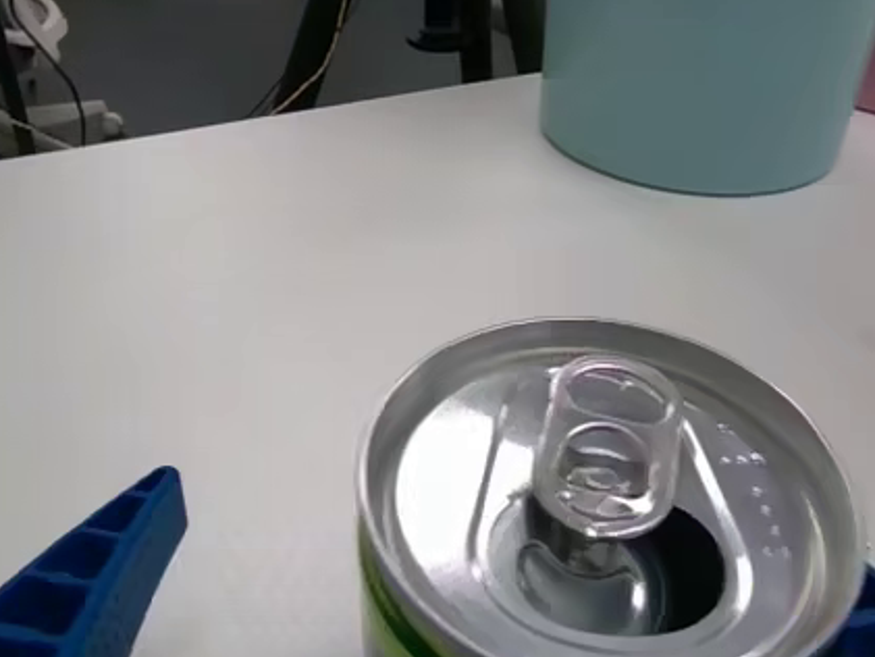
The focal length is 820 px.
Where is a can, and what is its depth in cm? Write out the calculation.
Position in the image: (591, 616)
Edge pixels: (366, 616), (846, 616)
Size in pixels = 846 − 366 = 480 px
True size ≈ 4.7 cm
Depth = focal length × true size ÷ size in pixels = 820 × 4.7 ÷ 480 = 8.0 cm
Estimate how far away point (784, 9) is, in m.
0.32
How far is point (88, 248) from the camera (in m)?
0.31
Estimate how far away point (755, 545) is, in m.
0.08
